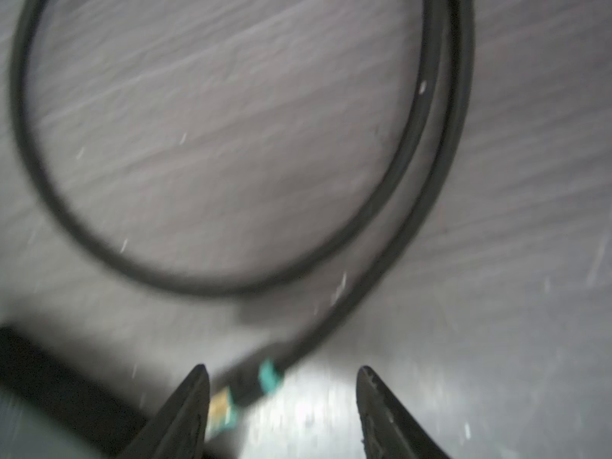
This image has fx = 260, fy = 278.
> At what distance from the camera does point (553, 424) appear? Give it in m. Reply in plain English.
Relative to the camera, point (553, 424) sits at a depth of 0.105 meters.
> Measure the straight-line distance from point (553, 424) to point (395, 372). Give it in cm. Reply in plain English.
The estimated distance from point (395, 372) to point (553, 424) is 5.9 centimeters.
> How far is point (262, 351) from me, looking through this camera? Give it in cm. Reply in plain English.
The distance between the lens and point (262, 351) is 11.2 centimeters.
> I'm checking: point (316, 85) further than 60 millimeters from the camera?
Yes
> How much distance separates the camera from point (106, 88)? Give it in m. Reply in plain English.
The range from the camera to point (106, 88) is 0.111 meters.
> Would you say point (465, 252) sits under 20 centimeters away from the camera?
Yes
